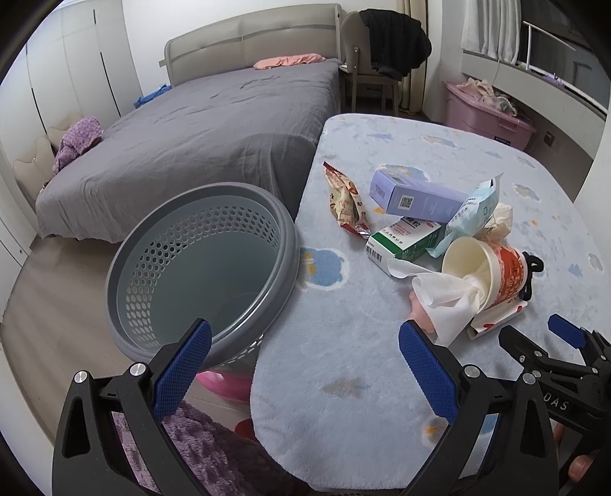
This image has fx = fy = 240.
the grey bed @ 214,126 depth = 46.0 centimetres
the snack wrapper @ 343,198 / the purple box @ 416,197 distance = 8.3 centimetres
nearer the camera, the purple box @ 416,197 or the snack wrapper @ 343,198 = the purple box
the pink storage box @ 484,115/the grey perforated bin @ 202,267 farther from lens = the pink storage box
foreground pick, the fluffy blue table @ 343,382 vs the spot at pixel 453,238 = the fluffy blue table @ 343,382
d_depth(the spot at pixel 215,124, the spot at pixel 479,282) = 29.9 centimetres
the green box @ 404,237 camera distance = 22.1 centimetres
